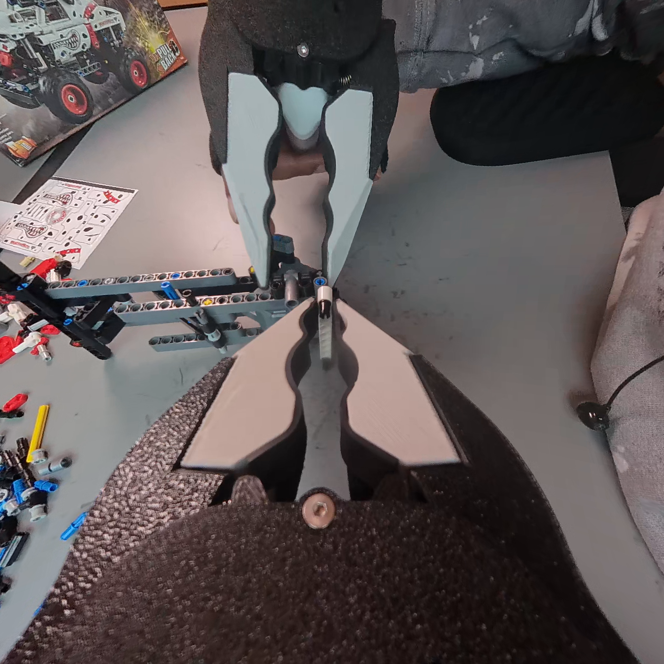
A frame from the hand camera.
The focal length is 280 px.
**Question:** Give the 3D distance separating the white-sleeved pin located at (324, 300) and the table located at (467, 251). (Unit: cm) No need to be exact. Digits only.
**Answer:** 14

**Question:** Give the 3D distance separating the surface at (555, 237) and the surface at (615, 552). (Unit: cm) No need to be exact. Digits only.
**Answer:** 20

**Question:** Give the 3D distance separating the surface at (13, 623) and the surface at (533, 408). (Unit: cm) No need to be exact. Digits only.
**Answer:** 33

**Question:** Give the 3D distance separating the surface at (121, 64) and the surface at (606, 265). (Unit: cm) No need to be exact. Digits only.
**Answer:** 57

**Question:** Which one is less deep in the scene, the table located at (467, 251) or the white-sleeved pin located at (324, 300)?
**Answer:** white-sleeved pin

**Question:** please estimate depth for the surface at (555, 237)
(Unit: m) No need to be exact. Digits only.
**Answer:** 0.21

